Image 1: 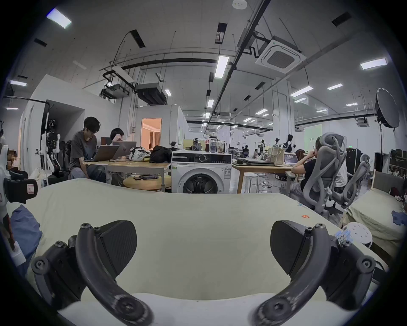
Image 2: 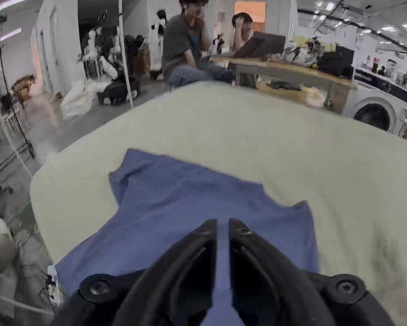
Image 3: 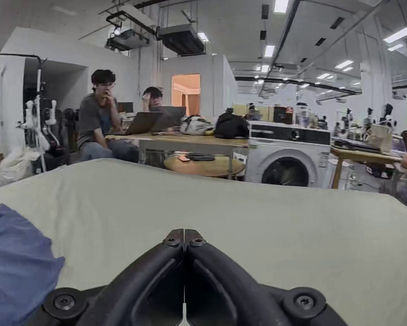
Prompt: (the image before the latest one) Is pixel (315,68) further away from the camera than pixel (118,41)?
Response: No.

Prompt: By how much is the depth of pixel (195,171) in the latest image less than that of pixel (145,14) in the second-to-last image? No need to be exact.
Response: 1.5 meters.

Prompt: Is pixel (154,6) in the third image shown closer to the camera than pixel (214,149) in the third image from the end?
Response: No.

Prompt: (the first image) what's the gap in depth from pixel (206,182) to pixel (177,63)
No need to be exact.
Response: About 3.3 meters.

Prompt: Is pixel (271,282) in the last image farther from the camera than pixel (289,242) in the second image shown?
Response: Yes.

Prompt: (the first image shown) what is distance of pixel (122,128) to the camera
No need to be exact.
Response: About 4.8 meters.

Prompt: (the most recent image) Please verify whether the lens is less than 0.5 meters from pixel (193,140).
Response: No.

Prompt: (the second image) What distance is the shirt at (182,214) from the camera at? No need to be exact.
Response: About 0.3 meters.

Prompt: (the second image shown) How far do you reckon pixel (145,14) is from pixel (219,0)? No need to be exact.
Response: About 2.7 meters.

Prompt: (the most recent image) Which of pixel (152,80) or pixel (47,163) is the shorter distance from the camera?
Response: Pixel (47,163).

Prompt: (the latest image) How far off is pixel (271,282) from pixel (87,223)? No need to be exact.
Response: About 0.5 meters.

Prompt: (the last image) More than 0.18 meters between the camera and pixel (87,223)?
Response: Yes.

